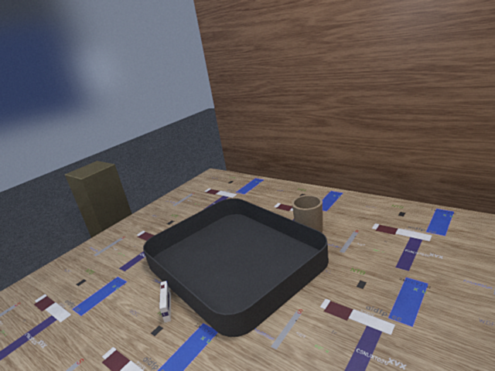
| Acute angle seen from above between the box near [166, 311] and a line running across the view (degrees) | 78 |
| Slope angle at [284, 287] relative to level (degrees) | 90 |
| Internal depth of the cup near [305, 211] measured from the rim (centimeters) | 7.7 |
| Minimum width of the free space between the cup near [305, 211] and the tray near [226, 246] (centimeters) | 1.3 |
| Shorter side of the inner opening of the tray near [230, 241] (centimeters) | 29.2 |
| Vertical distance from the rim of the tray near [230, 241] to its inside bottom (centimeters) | 5.1 |
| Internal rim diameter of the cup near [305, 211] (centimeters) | 6.2 |
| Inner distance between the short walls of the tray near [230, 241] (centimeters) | 35.4 |
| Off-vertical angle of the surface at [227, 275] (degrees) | 90 |
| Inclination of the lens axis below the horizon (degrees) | 25 |
